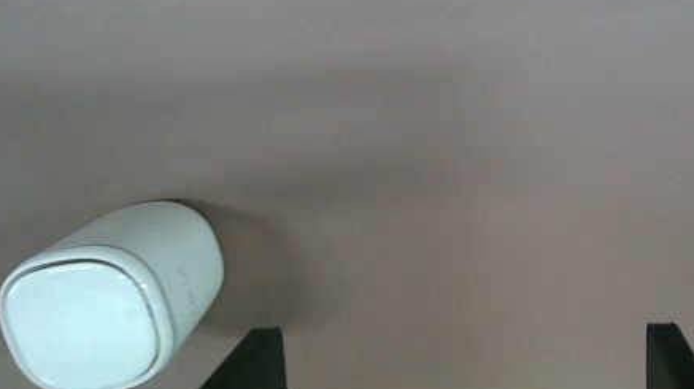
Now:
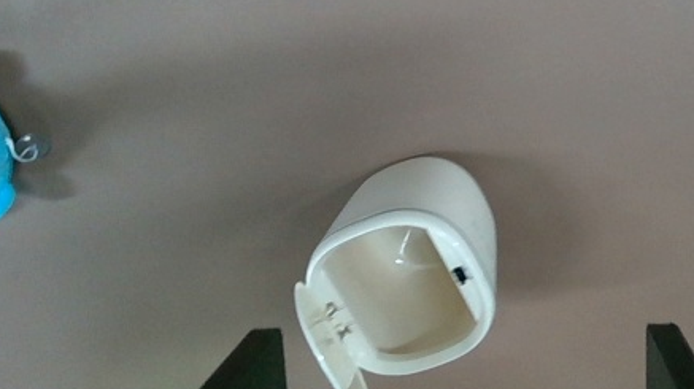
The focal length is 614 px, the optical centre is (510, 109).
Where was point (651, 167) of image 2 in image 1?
[371, 241]
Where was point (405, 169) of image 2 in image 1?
[138, 209]
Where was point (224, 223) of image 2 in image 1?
out of view
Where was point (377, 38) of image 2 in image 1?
[139, 91]
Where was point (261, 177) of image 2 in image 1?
[11, 196]
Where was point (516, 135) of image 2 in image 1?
[254, 195]
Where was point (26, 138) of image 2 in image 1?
out of view
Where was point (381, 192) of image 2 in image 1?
[96, 226]
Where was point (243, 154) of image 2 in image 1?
out of view
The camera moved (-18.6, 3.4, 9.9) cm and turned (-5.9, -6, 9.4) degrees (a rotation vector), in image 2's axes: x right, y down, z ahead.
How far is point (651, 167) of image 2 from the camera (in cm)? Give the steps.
In image 1: (371, 241)
Lens distortion: small
Corrected for the turn = (371, 241) rotated by (5.9, 6, -9.4) degrees = (456, 190)
Shift in x = 456 - 651 = -195 px
Pixels from centre = 456 - 510 = -54 px
Depth = (focal length · move right - pixels from centre · move ahead) / shift = (614 · (-18.6) - (-54) · 9.9) / (-195) = (-11420.4 - (-534.6)) / (-195) = -10885.8 / (-195) = 55.8 cm
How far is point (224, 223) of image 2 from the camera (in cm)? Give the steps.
In image 1: out of view, so can't triangulate
Depth ≈ 58.1 cm
